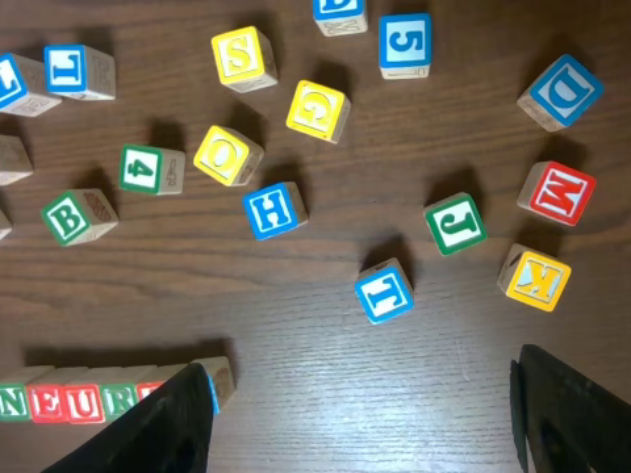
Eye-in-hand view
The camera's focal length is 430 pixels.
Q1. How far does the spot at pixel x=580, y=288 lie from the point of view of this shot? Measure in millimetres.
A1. 269 millimetres

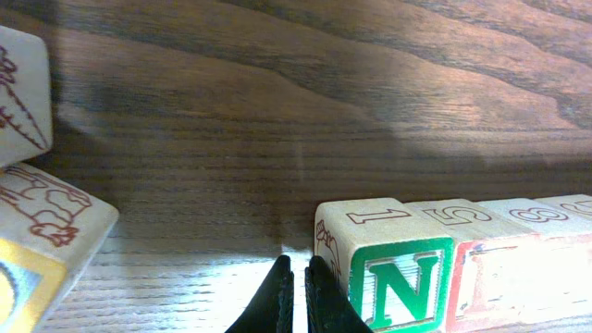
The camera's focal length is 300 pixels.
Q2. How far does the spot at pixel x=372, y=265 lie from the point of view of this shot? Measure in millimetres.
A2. 76 millimetres

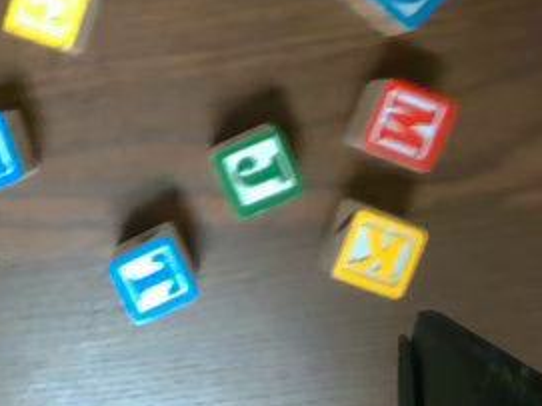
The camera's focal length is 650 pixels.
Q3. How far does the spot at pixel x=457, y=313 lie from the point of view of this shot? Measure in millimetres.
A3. 325 millimetres

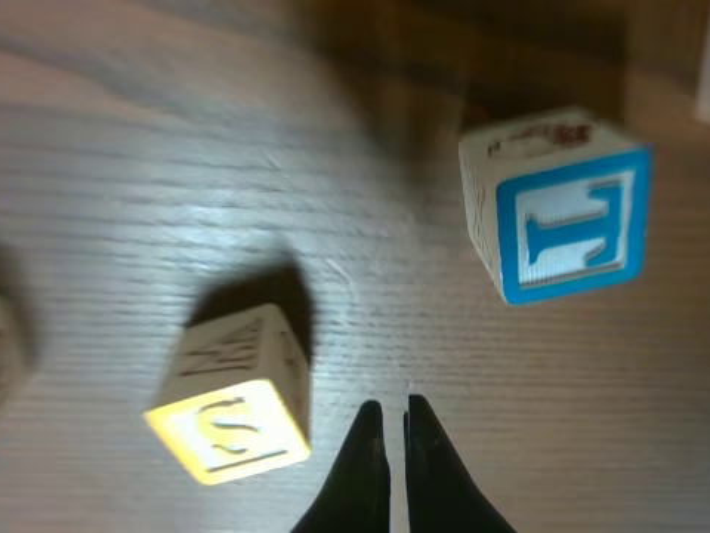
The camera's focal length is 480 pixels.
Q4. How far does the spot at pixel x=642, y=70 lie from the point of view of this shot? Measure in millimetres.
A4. 108 millimetres

